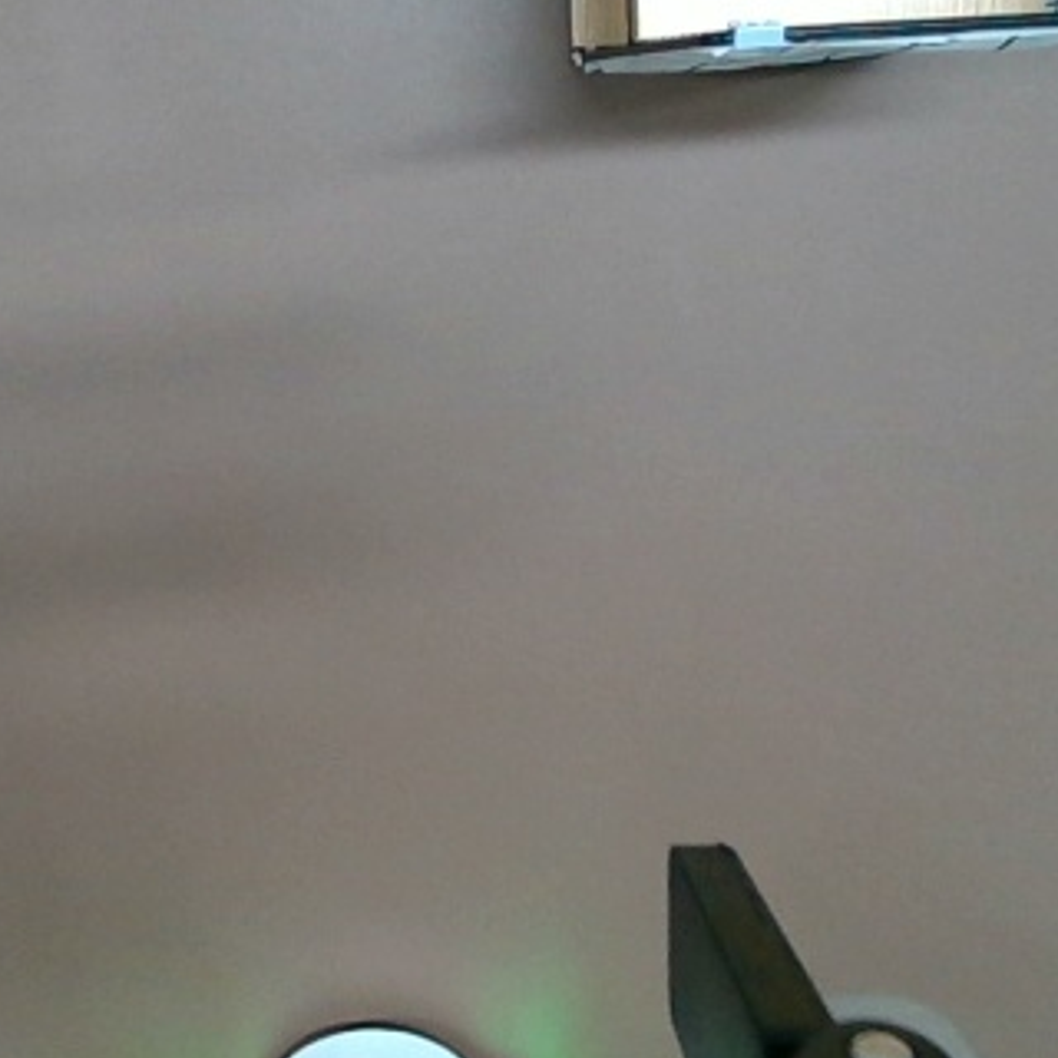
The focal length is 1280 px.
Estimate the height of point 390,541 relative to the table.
Around 0.0 cm.
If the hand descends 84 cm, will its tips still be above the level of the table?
No.
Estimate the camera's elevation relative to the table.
Around 64.7 cm.
